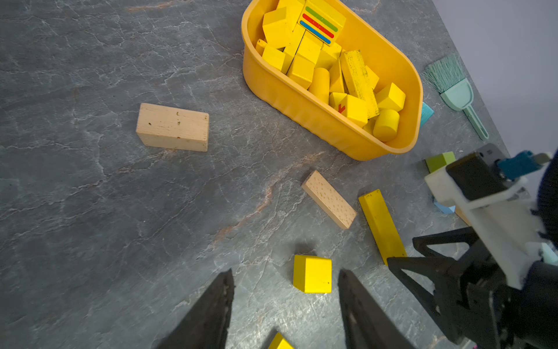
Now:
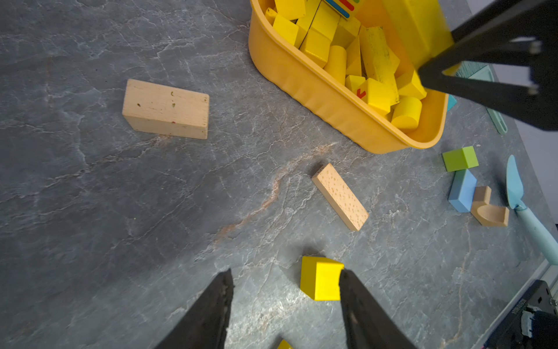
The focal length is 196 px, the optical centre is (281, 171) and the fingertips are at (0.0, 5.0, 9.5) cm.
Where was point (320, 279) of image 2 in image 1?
[309, 273]
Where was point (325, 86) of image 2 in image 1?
[309, 103]
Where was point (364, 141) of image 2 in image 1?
[348, 150]
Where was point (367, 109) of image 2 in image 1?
[347, 122]
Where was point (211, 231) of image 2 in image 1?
[211, 232]
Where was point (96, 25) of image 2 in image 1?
[114, 59]
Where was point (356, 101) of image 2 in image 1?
[336, 115]
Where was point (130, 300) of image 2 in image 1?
[139, 293]
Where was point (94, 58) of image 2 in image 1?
[112, 87]
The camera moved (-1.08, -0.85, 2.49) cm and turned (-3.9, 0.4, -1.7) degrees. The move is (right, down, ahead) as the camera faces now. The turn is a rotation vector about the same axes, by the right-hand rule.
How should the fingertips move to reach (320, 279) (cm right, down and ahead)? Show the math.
Match in image 1: (309, 273)
Lens distortion: small
Without the rotation = (309, 273) rotated by (3.9, -0.4, 1.7) degrees = (304, 257)
Shift in y = 257 - 279 = -22 px
Pixels from centre = 257 - 171 = 86 px
Depth = (focal length · move down - pixels from centre · move ahead) / shift = (196 · (-0.85) - 86 · 2.49) / (-22) = (-166.6 - 214.14) / (-22) = -380.74 / (-22) = 17.3 cm
Right of the camera ≈ 3.4 cm
Down from the camera ≈ 8.9 cm
From the fingertips = (right, down, depth) - fingertips = (3.4, 8.9, 17.3) - (0.0, 5.0, 9.5) = (3.4, 3.9, 7.8) cm
Between the fingers? no
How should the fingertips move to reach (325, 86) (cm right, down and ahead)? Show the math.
Match in image 1: (309, 103)
Lens distortion: small, but non-square pixels can throw off triangulation
Depth by eye ≈ 18.3 cm
Right of the camera ≈ 4.2 cm
Down from the camera ≈ -7.4 cm
From the fingertips = (right, down, depth) - fingertips = (4.2, -7.4, 18.3) - (0.0, 5.0, 9.5) = (4.2, -12.4, 8.8) cm
Between the fingers? no
